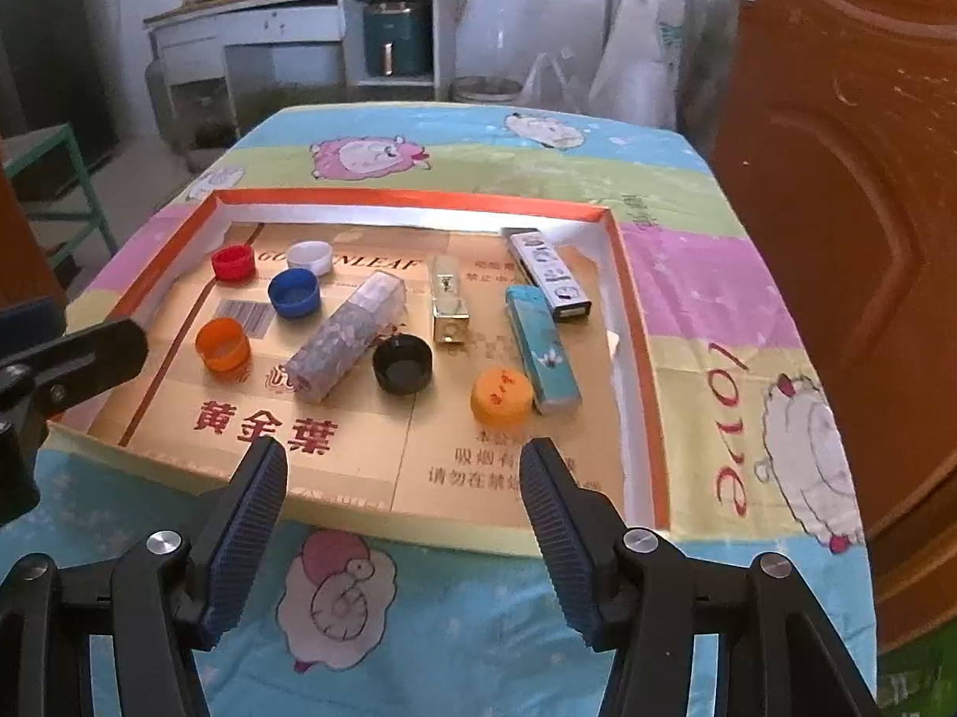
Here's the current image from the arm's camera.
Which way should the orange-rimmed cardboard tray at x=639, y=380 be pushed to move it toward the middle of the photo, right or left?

left

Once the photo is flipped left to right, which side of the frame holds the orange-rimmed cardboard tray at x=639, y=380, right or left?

left

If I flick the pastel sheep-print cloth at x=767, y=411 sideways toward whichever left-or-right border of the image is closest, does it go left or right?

right

